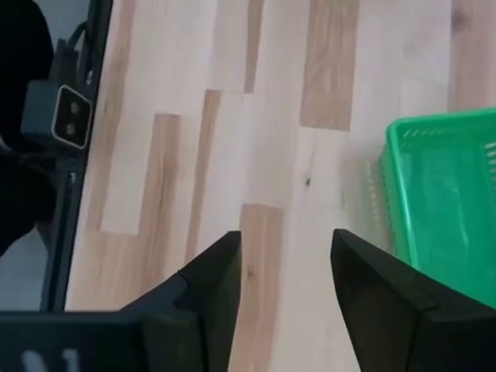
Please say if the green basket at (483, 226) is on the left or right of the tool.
right
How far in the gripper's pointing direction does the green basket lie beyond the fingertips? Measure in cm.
16.4
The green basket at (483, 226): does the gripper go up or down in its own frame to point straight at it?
down
